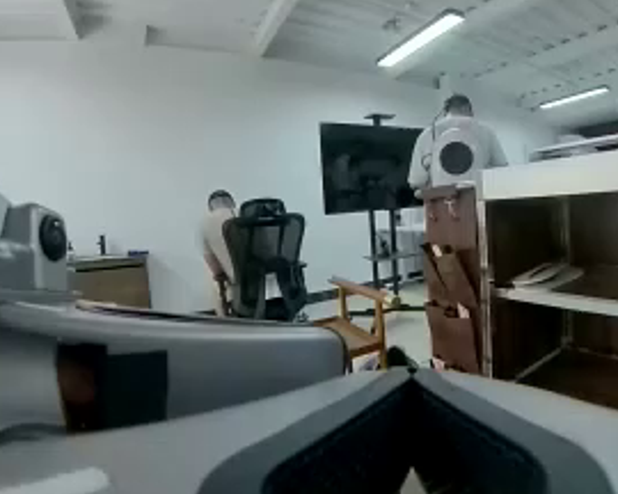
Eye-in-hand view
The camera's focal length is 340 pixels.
### Say the depth of point x=468, y=83. Give it in meters. Return JSON.
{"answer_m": 4.16}

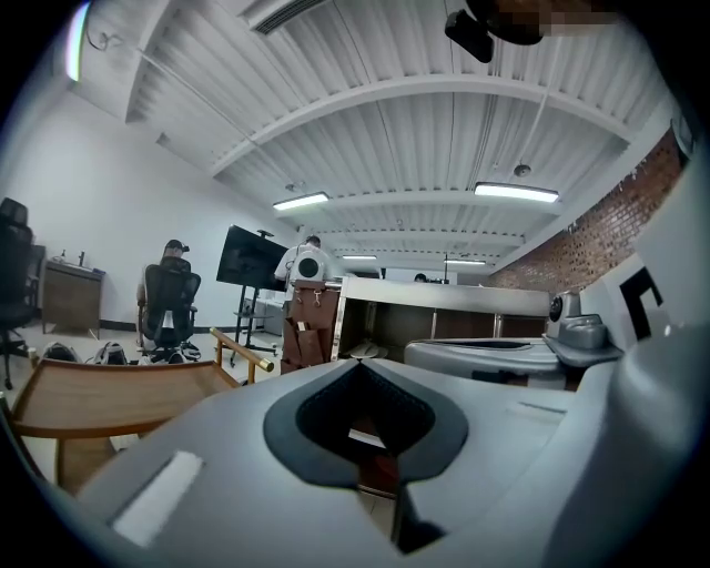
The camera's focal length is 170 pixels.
### Say the depth of point x=414, y=259. Give it in meters. Return JSON.
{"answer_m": 4.91}

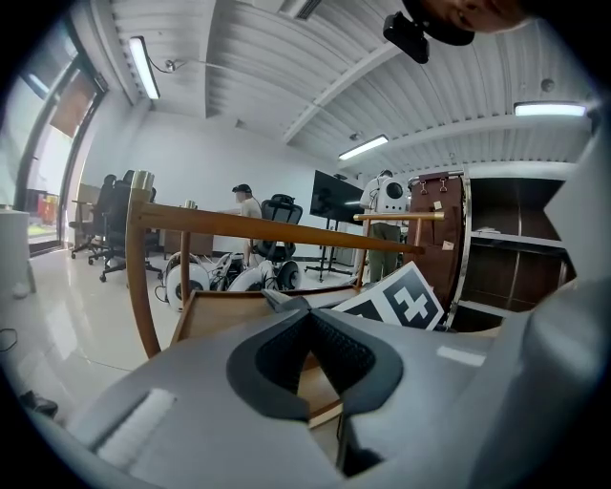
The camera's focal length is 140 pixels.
### Say the depth of point x=215, y=126. Give it in meters. Return JSON.
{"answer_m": 2.09}

